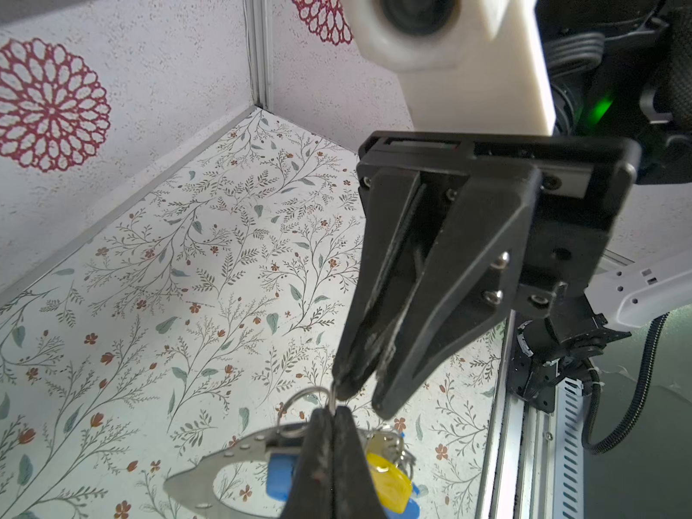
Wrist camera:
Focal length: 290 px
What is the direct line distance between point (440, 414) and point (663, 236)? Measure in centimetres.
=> 59.9
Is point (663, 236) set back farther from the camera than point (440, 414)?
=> Yep.
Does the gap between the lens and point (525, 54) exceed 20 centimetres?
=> Nope.
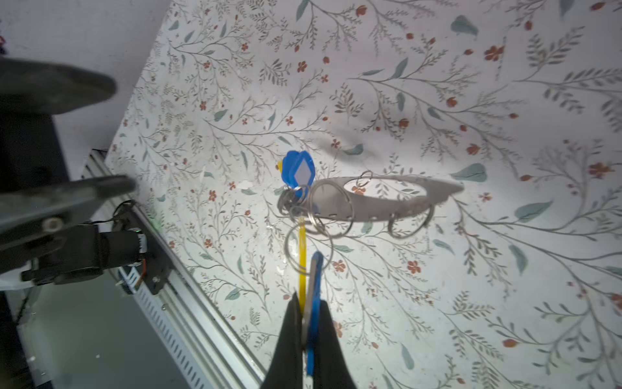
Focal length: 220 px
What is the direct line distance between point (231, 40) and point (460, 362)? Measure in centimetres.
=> 54.5
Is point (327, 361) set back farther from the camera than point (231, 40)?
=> Nope.
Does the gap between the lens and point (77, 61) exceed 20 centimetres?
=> Yep.
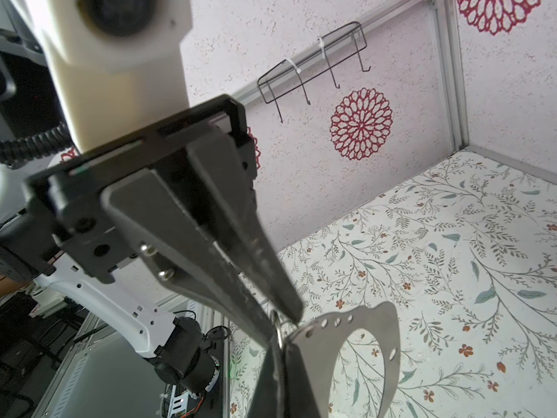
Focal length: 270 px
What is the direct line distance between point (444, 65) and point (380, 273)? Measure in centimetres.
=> 50.5
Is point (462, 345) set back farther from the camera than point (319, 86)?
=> Nope.
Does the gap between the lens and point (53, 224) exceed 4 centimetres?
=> Yep.
